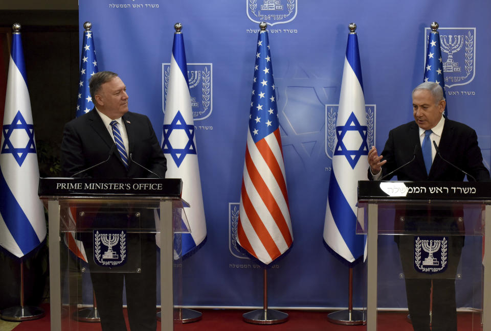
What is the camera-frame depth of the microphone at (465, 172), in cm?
286.2
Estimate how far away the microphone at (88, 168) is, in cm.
282.9
